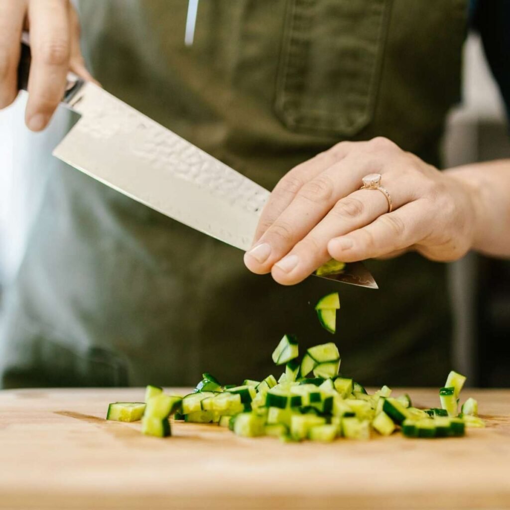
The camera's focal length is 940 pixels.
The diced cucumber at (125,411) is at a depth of 47.1 centimetres.
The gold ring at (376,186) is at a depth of 49.3 centimetres.
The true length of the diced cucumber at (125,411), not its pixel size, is 1.9 centimetres.
